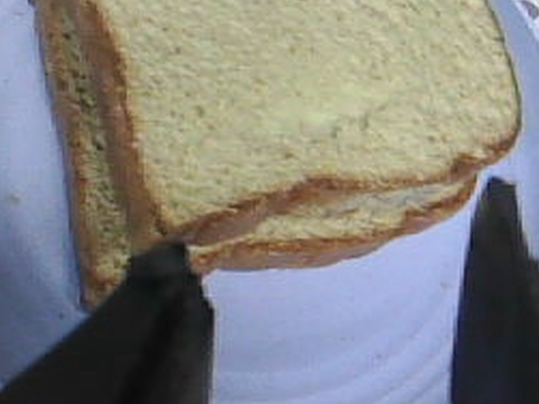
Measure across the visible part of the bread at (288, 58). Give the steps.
Actual size ≈ 14.5 cm
Opposite edges: (52, 92), (498, 28)
Size in pixels = √((498 − 52)² + (92 − 28)²) = 451 px
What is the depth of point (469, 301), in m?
0.127
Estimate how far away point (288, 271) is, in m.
0.338
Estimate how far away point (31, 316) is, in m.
0.293
